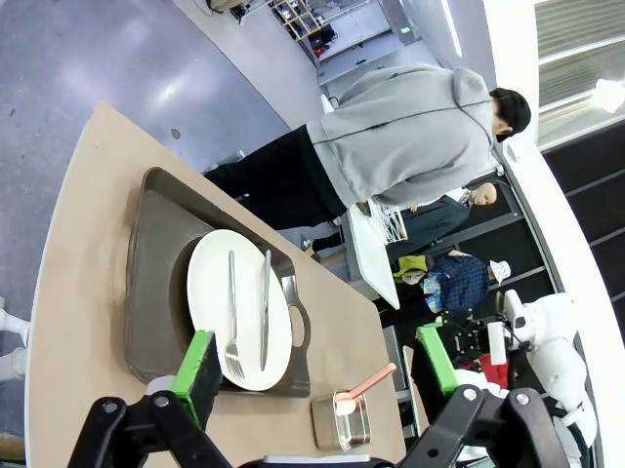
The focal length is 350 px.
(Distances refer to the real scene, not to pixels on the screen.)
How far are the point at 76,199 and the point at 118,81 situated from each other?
4.832 feet

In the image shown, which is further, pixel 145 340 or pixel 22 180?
pixel 22 180

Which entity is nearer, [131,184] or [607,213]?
[131,184]

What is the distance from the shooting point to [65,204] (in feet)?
1.040

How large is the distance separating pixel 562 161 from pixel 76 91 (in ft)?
15.606

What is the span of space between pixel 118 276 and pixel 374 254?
141.3 cm

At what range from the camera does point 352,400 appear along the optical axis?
683mm

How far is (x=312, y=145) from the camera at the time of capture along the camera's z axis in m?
1.122

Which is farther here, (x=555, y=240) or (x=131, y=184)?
(x=555, y=240)

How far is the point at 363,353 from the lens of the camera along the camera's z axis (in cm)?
100.6

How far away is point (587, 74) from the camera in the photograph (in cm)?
286.4

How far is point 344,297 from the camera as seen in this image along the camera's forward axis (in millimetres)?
1015

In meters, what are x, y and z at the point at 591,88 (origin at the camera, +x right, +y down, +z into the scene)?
(3.381, -1.830, 3.044)

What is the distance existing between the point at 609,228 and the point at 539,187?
105.2 cm

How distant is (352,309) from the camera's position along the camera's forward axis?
1.038m

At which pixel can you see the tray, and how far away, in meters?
(147, 293), 0.391 meters

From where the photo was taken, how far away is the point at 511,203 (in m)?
3.827

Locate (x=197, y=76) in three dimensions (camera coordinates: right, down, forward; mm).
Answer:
(-769, -1096, 2135)
